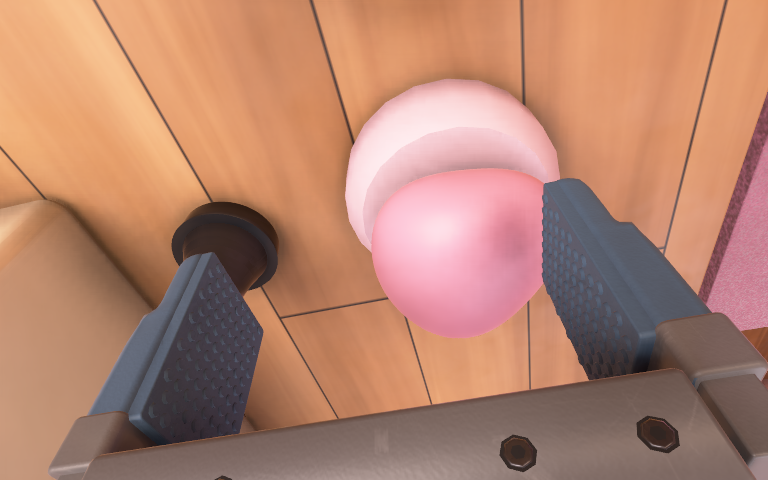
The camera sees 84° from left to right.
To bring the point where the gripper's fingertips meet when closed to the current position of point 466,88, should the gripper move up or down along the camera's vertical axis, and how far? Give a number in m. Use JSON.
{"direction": "up", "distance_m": 0.071}

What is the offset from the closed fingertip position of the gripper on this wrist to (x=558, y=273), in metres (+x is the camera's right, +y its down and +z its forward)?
(0.046, 0.001, -0.017)

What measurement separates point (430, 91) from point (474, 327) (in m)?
0.098

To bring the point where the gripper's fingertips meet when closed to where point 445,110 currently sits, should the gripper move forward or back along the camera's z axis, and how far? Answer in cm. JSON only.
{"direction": "forward", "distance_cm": 3.6}

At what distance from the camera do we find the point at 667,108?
19.6 cm

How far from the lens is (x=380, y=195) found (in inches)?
7.14

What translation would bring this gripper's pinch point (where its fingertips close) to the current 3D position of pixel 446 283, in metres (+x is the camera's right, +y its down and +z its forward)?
(0.021, 0.007, 0.014)

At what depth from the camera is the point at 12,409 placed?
6.71 inches

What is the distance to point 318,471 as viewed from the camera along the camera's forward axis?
61mm

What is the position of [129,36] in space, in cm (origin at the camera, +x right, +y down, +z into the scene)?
(-10.2, -8.1, 17.0)

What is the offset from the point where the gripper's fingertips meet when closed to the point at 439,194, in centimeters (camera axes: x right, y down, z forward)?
(1.8, -2.3, 1.0)

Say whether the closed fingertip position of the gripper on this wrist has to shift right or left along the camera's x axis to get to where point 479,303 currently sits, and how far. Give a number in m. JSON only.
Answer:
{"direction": "right", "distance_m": 0.033}

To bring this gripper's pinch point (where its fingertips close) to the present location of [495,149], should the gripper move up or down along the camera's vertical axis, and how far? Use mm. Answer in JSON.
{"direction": "up", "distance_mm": 44}

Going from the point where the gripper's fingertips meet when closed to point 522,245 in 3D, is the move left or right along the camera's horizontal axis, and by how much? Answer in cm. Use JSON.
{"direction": "right", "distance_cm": 4.6}

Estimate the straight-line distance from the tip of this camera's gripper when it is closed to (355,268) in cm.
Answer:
12.2

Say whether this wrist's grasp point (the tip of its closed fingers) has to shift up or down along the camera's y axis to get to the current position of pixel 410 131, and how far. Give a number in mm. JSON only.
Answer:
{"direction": "up", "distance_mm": 51}

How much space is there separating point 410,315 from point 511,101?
0.098 m

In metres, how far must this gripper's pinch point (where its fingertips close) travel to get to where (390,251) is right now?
0.021

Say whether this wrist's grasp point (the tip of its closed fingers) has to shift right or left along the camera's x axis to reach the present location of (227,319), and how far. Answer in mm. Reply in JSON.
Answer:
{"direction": "left", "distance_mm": 47}

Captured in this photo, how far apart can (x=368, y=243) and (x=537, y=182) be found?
0.085 metres
